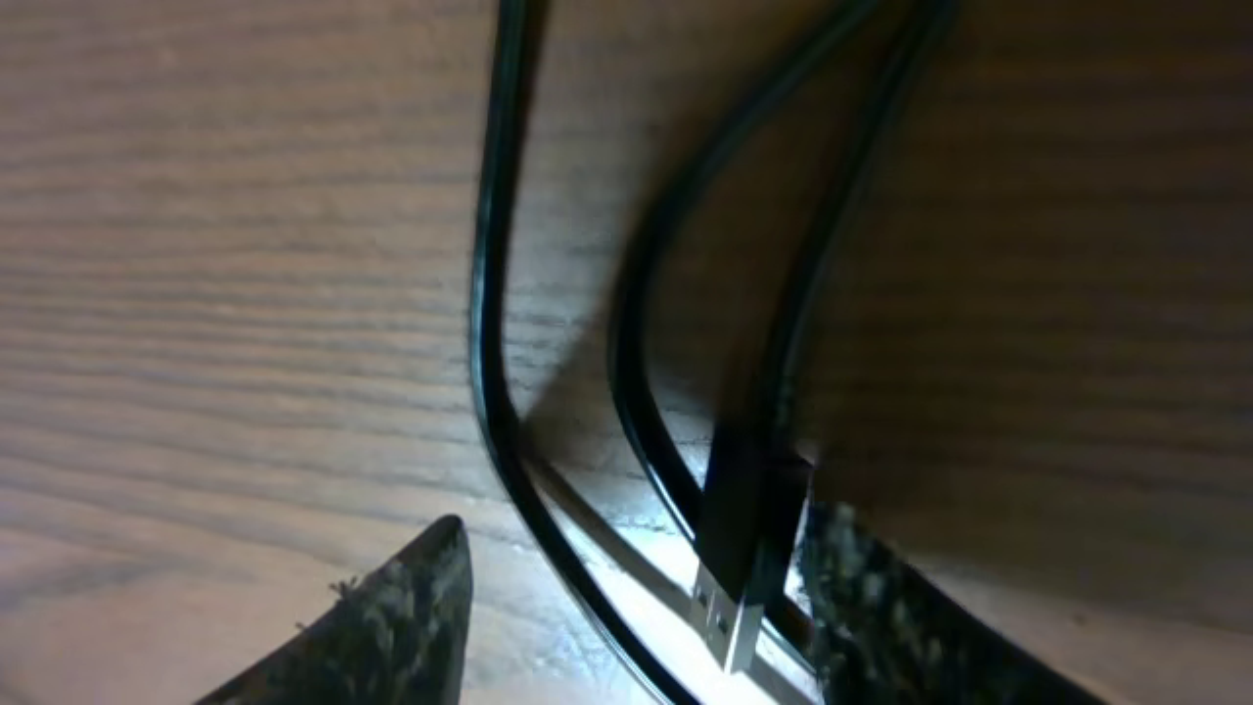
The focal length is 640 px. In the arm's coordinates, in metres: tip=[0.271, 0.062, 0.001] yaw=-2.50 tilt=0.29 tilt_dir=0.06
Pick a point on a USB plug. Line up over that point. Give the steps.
USB plug: at (741, 559)
Going straight down, the gripper lands at: (635, 543)
Error right in the picture ≈ 0.017 m
Error up in the picture ≈ 0.006 m (measured parallel to the ground, though from here the point appears below the landing spot)
Picture right, in the arm's axes = (cos(yaw), sin(yaw)) = (cos(-2.50), sin(-2.50)) = (-0.801, -0.598)
Picture up, in the arm's axes = (-sin(yaw), cos(yaw)) = (0.598, -0.801)
Move = error right × picture right + error up × picture up = 0.017 × (-0.801, -0.598) + 0.006 × (0.598, -0.801) = (-0.010, -0.015) m
Goal = tip + move = (0.271, 0.062) + (-0.010, -0.015) = (0.261, 0.047) m
Distance to move = √((-0.010)² + (-0.015)²) = 0.018 m
Lined up before moving (within 0.02 m)? 0.018 < 0.02, so yes
